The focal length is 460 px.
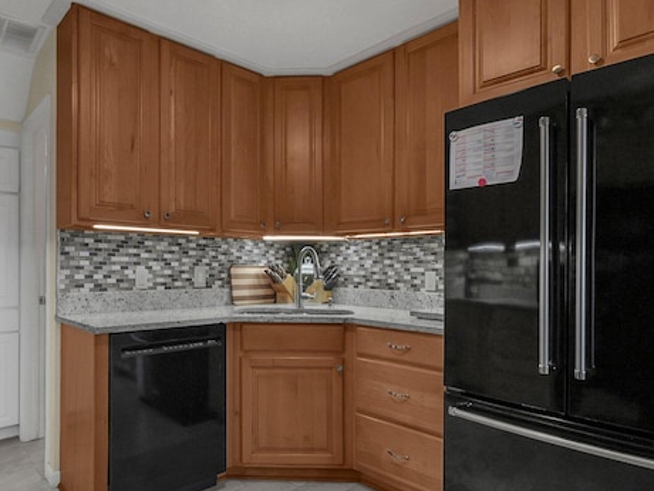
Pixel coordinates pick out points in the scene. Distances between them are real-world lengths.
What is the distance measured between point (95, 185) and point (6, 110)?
1.42 meters

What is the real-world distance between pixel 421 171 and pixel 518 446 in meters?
1.46

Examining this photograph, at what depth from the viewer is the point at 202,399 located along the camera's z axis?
233 centimetres

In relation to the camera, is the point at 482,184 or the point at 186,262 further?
the point at 186,262

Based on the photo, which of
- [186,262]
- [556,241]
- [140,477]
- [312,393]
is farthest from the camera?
[186,262]

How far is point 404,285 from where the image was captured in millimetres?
2952

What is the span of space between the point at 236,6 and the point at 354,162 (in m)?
1.09

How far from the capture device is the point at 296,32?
2628 millimetres

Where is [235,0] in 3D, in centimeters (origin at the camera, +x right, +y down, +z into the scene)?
(-46, -120, 231)

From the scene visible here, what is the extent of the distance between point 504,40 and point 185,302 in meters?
2.25

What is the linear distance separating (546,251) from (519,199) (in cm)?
20

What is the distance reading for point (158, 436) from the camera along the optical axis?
2155 mm

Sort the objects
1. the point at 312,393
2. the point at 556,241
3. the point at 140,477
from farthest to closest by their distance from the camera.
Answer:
the point at 312,393, the point at 140,477, the point at 556,241

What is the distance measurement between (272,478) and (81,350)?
124 cm

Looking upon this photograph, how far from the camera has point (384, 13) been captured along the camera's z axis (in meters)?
2.46

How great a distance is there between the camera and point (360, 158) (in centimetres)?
289

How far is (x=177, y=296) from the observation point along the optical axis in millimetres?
2897

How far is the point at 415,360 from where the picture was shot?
7.19 feet

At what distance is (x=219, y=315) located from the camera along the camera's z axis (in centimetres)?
250

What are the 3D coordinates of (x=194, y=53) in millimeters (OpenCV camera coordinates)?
(-791, -1134, 2745)

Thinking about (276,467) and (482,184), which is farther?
(276,467)

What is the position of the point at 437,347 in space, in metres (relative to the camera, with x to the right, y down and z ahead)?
(0.50, 0.47, 2.11)

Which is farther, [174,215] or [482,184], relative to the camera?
[174,215]
